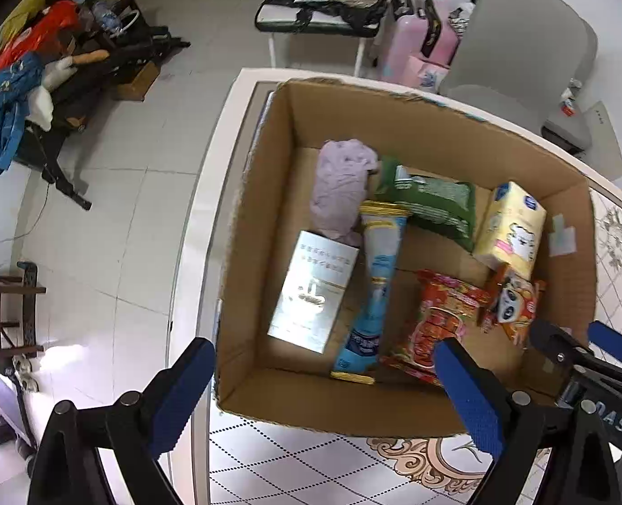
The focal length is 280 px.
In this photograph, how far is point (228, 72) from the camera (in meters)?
1.18

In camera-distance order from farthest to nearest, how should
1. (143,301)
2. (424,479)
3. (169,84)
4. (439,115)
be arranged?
(169,84) > (143,301) > (424,479) > (439,115)

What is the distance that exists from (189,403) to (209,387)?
231mm

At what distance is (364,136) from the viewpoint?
0.853 ft

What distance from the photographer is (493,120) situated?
31.3 cm

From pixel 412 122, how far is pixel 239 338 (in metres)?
0.24

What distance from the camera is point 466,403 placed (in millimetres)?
74

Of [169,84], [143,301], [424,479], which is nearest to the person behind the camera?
[424,479]

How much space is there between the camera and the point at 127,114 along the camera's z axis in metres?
1.17

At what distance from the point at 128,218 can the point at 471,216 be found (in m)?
1.32

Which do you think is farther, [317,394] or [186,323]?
[186,323]

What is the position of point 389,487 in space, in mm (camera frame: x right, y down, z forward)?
(98, 304, 251)

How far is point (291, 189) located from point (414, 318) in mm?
187

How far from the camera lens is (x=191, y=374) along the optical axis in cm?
8.6

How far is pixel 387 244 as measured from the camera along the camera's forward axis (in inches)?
9.50

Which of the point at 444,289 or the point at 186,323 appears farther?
the point at 186,323

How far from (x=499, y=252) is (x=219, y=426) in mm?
367

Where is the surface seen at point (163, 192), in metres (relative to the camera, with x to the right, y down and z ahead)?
(-0.659, -0.271, 1.091)

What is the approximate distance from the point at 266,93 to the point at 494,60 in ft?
2.35

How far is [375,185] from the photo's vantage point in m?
0.29

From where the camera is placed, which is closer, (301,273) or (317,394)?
(317,394)

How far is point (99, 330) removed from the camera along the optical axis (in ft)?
3.33

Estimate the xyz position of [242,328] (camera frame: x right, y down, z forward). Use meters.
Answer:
(-0.056, 0.061, 0.215)
